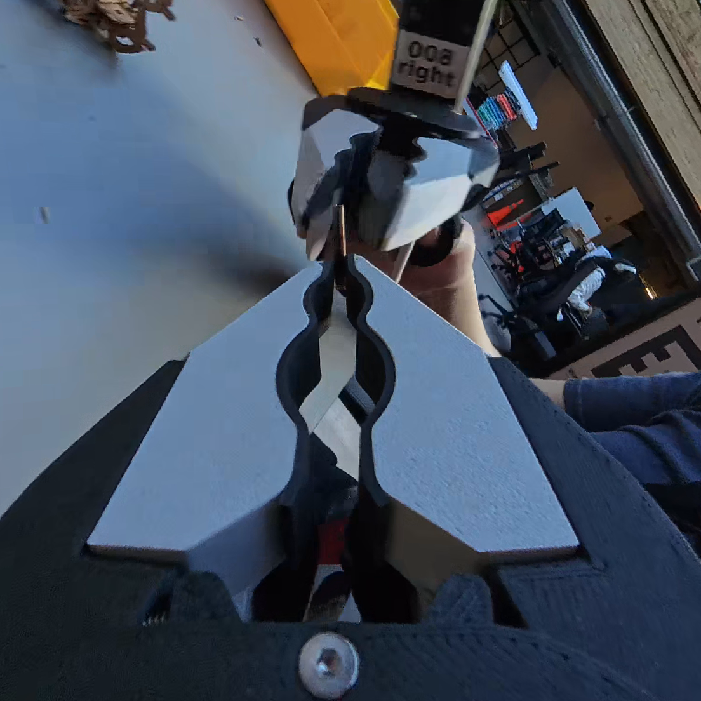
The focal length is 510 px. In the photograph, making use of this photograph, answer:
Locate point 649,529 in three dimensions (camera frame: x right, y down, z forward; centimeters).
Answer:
(3.9, 2.3, 6.9)

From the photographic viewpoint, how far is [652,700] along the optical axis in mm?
52

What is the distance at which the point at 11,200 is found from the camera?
0.537 feet

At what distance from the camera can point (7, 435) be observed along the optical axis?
5.29 inches

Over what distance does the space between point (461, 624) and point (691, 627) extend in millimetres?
26

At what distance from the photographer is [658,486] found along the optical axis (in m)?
0.304

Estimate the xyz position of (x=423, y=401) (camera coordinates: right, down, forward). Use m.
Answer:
(0.012, 0.008, 0.087)

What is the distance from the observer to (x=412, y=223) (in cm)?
17.6

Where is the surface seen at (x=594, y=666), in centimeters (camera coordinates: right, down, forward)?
(2.4, 3.0, 5.3)

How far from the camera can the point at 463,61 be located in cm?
25.8

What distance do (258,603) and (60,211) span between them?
154 mm

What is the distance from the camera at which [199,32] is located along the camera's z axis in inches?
13.73

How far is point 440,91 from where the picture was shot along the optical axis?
10.76 inches

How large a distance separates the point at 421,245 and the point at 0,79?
0.640 feet

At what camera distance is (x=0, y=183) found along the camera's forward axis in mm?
163
